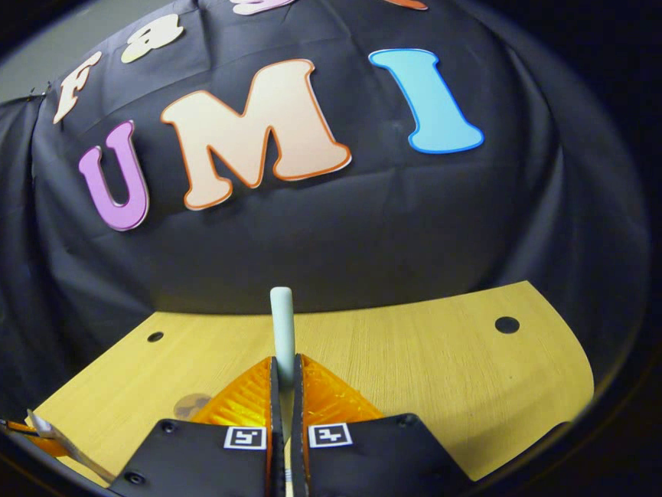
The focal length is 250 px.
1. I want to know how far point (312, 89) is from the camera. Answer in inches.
It's roughly 15.4 in from the lens.
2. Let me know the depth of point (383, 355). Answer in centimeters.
Roughly 40.0 cm from the viewpoint.
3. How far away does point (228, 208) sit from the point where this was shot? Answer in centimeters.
Maybe 47.0 cm.
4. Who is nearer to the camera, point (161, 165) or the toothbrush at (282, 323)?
Looks like the toothbrush at (282, 323).
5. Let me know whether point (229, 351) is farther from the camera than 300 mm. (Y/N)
Y
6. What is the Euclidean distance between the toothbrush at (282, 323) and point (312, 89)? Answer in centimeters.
Roughly 48.0 cm in a straight line.
